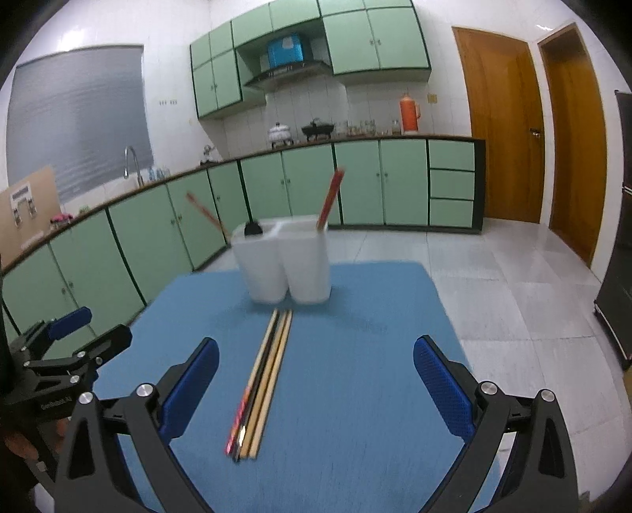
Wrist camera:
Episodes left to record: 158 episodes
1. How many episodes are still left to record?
There are 158 episodes left to record.
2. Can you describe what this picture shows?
A gripper reaches over a blue-topped table holding several chopstick-like sticks and a white holder, in a tiled kitchen with green cabinets.
3. please estimate depth for point (x=276, y=141)
2.05 m
4. The blue mat at (x=348, y=354) is how far from the camera?
0.29 m
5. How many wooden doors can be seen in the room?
There are two wooden doors.
6. How far is it from the white two-compartment utensil holder at (x=284, y=262) over to point (x=378, y=124)?
2.19 m
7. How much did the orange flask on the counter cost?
I can't tell its price from the photo.
